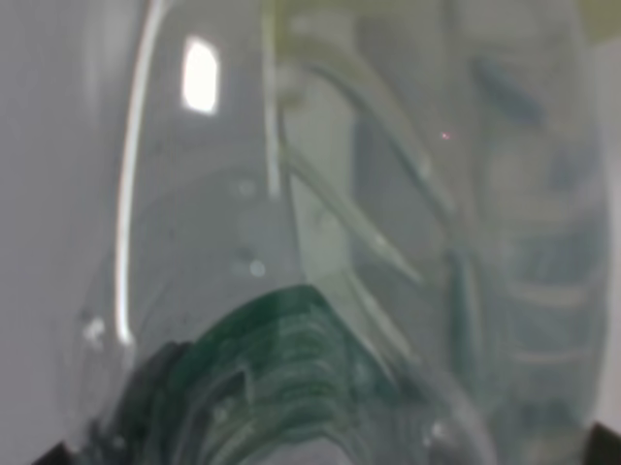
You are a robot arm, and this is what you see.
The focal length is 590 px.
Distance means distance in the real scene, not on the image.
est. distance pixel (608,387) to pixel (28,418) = 28.8 centimeters
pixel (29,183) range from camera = 28.3 centimeters
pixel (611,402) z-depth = 27.2 centimeters
